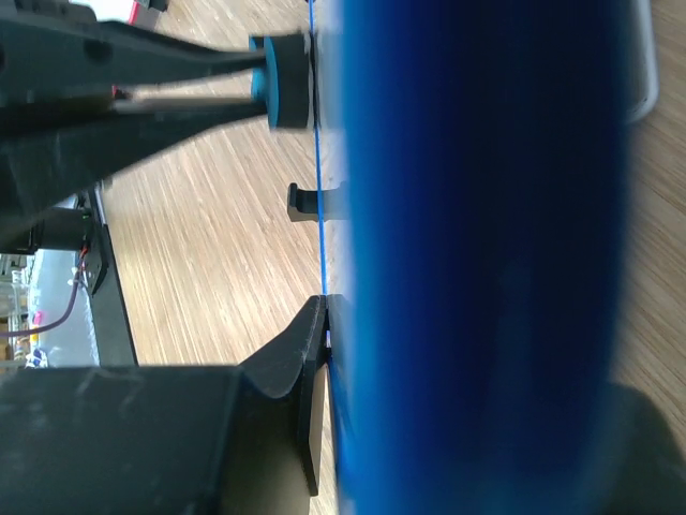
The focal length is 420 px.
distance from camera to the point at (x=72, y=285)	661 millimetres.
measured distance the point at (x=267, y=270) to the point at (x=637, y=240)	217 millimetres.
the point at (x=637, y=240) depth estimate	138 millimetres.
camera range to the point at (x=110, y=156)	138 millimetres.
depth of the point at (x=267, y=270)	293 millimetres.
which farther the point at (x=628, y=377) or the point at (x=192, y=191)	The point at (x=192, y=191).
line length the point at (x=285, y=270) to the point at (x=72, y=285)	551 millimetres.
lens-to-point at (x=285, y=270) distance	277 millimetres.
